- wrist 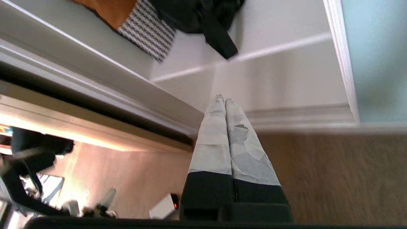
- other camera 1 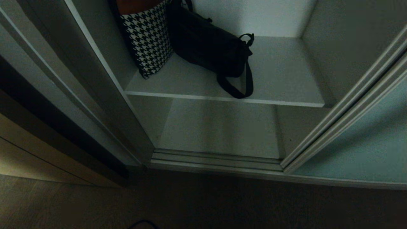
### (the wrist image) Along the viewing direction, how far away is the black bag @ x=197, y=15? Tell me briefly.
Close to 23.2 in.

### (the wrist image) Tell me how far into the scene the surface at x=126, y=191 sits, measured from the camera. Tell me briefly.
Somewhere near 62.6 in.

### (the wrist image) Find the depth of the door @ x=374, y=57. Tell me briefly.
About 15.9 in.

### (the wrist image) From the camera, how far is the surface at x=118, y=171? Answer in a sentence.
Its depth is about 68.8 in.

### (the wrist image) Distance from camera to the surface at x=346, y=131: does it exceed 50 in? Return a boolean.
false

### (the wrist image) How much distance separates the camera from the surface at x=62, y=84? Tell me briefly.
Approximately 31.1 in.

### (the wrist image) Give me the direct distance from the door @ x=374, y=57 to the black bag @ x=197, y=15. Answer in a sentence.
My estimate is 17.3 in.

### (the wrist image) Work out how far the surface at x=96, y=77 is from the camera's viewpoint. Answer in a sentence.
I'd estimate 31.6 in.

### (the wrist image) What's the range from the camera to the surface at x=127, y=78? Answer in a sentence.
The depth is 35.1 in.

